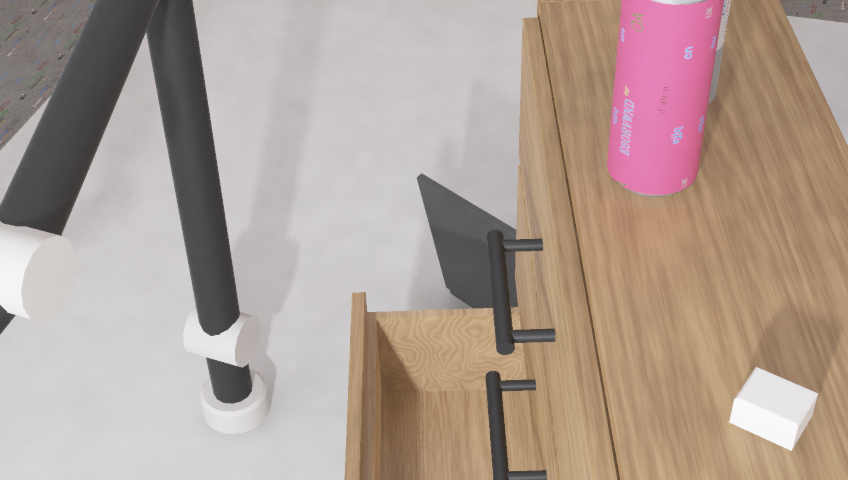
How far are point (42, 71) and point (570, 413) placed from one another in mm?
2731

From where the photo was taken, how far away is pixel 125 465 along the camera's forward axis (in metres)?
1.252

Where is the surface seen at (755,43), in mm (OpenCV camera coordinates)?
(226, -134, 824)

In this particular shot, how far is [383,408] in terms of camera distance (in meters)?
1.111

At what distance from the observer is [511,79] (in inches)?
69.77

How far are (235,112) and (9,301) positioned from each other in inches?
40.69

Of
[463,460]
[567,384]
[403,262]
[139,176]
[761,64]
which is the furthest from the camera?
[139,176]

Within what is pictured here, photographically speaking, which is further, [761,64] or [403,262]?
[403,262]

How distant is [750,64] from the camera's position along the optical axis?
31.66 inches

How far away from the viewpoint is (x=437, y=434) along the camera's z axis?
1.086m

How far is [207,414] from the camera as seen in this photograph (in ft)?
4.170

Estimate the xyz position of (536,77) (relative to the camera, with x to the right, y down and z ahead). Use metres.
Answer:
(0.076, -0.110, 0.817)

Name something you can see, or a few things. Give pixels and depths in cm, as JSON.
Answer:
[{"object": "block", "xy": [773, 408], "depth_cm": 55.6}]

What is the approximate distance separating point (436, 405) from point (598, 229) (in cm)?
46.6

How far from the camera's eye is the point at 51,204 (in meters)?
0.759

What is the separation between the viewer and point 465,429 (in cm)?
108.9

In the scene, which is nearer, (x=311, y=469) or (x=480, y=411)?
(x=480, y=411)

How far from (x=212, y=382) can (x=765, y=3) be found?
0.687 meters
